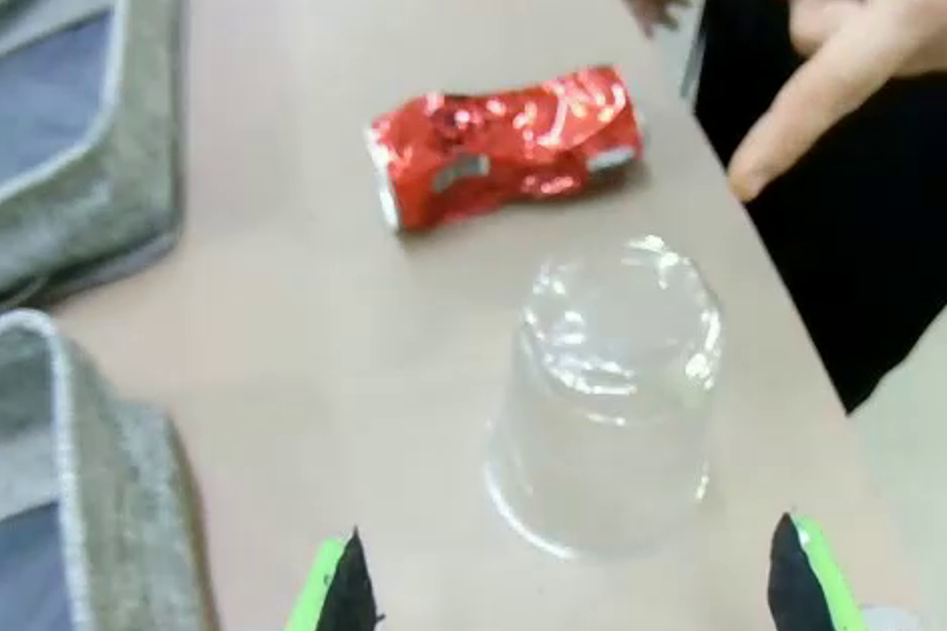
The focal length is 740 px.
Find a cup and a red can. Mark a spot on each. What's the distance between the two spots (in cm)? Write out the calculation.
Cup: at (608, 394), depth ≈ 18.6 cm
Red can: at (503, 147), depth ≈ 31.9 cm
Difference in the image plane ≈ 10.6 cm
Depth difference = 31.9 − 18.6 = 13.3 cm
Total distance = √(difference in the image plane² + depth difference²) = √(10.6² + 13.3²) = 17.0 cm
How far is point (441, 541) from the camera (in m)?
0.274
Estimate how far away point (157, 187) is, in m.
0.322
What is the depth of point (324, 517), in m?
0.278
